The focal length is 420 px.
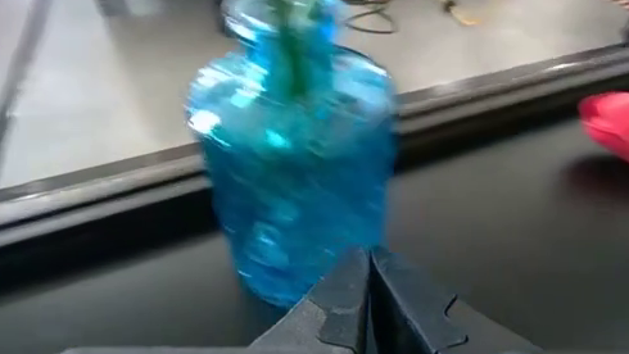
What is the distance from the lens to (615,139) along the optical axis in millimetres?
203

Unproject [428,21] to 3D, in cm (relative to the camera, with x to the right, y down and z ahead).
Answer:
(60.7, -83.0, 221.2)

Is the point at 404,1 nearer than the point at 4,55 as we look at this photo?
No

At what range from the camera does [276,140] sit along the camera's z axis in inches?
4.61

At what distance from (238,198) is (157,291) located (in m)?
0.075

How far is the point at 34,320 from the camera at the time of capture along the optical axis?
17.1 cm

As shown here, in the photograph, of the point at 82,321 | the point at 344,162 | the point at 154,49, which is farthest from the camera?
the point at 154,49

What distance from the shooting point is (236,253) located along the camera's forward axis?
160 millimetres

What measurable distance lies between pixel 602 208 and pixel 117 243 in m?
0.235

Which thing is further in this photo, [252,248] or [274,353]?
[252,248]

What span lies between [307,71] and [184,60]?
79.67 inches

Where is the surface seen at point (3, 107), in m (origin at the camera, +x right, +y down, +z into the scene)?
(-1.291, -0.290, 1.773)

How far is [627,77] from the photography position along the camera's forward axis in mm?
255

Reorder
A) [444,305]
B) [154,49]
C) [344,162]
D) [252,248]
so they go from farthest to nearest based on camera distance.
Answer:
[154,49] → [252,248] → [344,162] → [444,305]

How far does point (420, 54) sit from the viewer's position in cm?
196.7

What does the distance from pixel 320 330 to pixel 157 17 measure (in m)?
2.581

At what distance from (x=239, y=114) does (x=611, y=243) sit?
0.178m

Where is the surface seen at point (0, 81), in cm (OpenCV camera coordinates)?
(-140.2, -42.7, 191.3)

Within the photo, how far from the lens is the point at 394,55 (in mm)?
1974

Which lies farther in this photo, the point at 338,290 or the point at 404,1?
the point at 404,1

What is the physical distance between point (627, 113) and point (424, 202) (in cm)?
11.2

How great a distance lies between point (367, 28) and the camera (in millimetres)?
2171

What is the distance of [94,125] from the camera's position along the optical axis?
165.9 centimetres
